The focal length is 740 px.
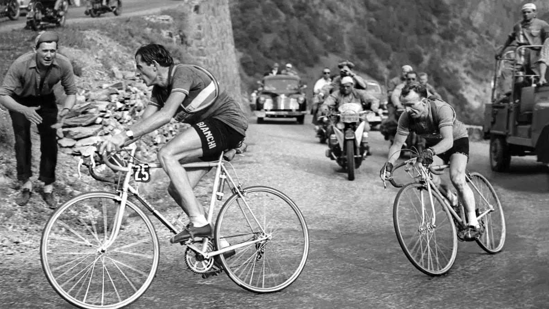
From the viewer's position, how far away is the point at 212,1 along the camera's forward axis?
27.2 metres

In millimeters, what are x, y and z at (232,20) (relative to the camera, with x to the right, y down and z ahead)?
(-3470, -10993, 60438)

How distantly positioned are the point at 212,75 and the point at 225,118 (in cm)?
33

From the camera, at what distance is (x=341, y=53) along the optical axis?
197 feet

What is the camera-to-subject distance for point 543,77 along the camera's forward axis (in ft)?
39.4

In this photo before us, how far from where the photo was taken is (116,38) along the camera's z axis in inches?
725

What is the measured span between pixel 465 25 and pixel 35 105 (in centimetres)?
6325

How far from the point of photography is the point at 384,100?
29.8 metres

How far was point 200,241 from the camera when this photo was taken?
5168 millimetres

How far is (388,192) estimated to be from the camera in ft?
35.7

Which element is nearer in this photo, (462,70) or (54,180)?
(54,180)

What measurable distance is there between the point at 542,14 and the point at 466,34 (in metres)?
10.9

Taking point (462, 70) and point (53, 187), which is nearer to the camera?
point (53, 187)

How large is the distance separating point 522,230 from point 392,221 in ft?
4.75

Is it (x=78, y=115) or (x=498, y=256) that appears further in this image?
(x=78, y=115)

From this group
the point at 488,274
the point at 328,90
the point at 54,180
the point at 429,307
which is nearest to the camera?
the point at 429,307

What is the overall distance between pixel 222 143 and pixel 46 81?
321 centimetres

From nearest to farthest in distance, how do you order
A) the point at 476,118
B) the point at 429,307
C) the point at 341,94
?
the point at 429,307 → the point at 341,94 → the point at 476,118

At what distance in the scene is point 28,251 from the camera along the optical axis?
677 cm

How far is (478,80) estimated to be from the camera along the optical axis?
61125 millimetres

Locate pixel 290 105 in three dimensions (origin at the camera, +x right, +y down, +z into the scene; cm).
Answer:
(60, -179, 2702)

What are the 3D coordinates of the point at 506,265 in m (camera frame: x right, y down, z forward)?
(1.98, 0.94, 6.29)

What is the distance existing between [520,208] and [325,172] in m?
4.04
